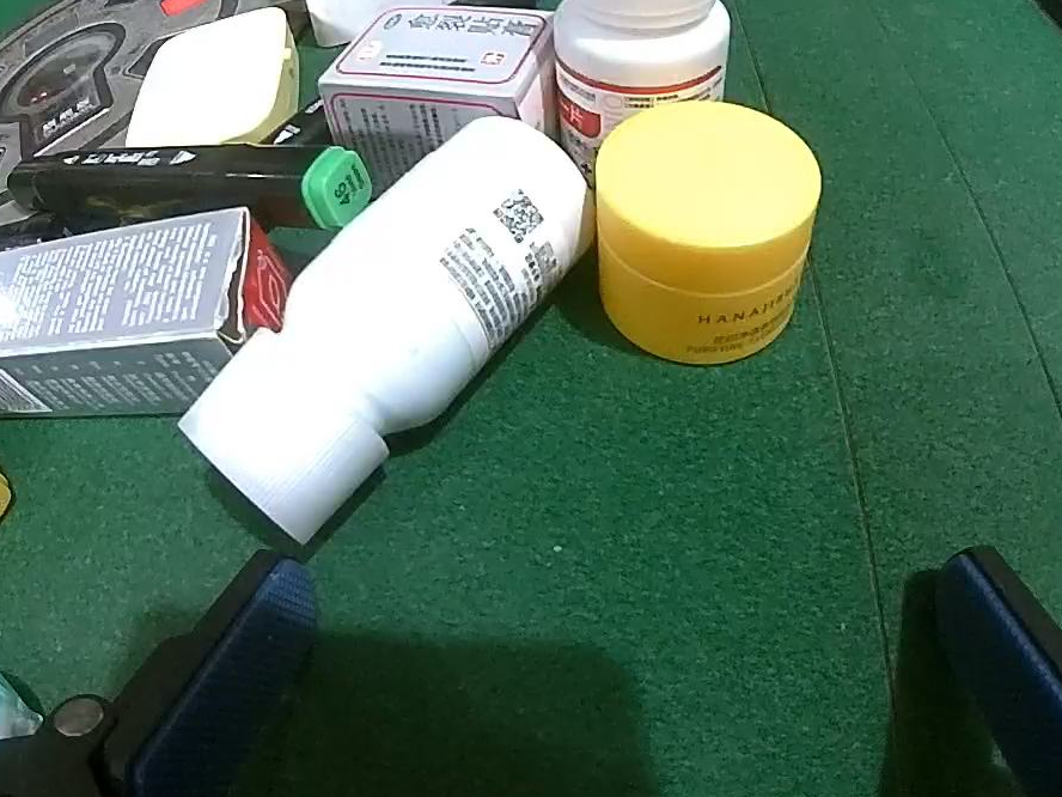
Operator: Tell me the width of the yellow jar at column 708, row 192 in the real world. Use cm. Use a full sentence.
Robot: The true width of the yellow jar at column 708, row 192 is 3.6 centimetres.
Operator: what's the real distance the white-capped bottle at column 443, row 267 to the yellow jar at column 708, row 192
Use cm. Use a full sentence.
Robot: Going straight from the white-capped bottle at column 443, row 267 to the yellow jar at column 708, row 192 covers 4.5 centimetres.
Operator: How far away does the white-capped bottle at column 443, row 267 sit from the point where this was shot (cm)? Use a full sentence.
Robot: The distance from the camera to the white-capped bottle at column 443, row 267 is 11.4 centimetres.
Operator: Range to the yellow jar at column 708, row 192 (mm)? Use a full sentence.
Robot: Seen from the camera, the yellow jar at column 708, row 192 lies at a depth of 121 millimetres.
